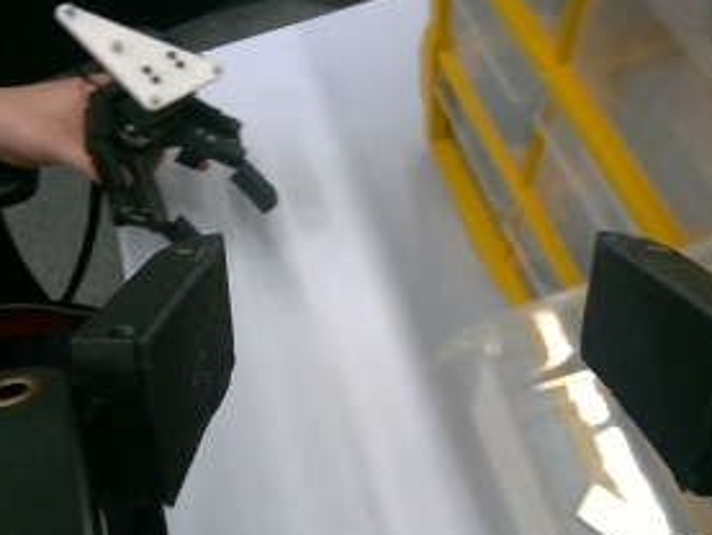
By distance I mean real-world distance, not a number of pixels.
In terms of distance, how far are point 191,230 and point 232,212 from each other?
105mm

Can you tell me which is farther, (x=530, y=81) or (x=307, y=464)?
(x=307, y=464)

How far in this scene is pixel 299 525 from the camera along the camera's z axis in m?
0.37

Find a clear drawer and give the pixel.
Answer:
[582, 487]

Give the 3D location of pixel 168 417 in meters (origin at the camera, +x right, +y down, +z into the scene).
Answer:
(-0.026, 0.021, 0.077)

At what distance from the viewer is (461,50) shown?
0.36 metres

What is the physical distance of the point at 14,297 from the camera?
535 millimetres

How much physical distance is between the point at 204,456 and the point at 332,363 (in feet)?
0.37

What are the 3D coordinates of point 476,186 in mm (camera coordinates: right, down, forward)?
(96, -64, 440)

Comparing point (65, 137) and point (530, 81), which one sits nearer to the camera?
point (530, 81)

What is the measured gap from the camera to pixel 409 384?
404 millimetres

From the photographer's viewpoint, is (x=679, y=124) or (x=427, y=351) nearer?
(x=679, y=124)

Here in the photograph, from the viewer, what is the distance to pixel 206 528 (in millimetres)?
379

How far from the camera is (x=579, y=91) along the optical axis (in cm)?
23.6

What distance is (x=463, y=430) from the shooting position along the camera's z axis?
38.4 centimetres

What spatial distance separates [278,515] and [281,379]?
95 millimetres

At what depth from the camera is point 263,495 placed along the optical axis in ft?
1.26
